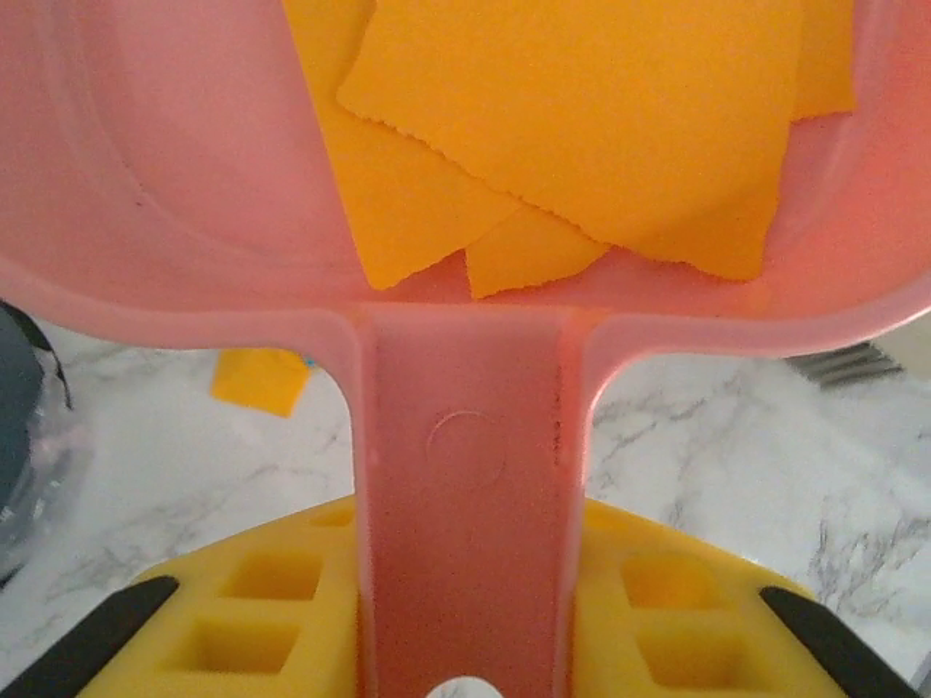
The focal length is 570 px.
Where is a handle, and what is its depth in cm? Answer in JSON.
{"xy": [473, 407], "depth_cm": 6.6}
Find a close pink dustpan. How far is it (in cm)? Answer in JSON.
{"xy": [172, 217], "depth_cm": 8.9}
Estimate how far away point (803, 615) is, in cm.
6.3
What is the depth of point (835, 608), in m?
0.357
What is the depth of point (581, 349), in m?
0.063
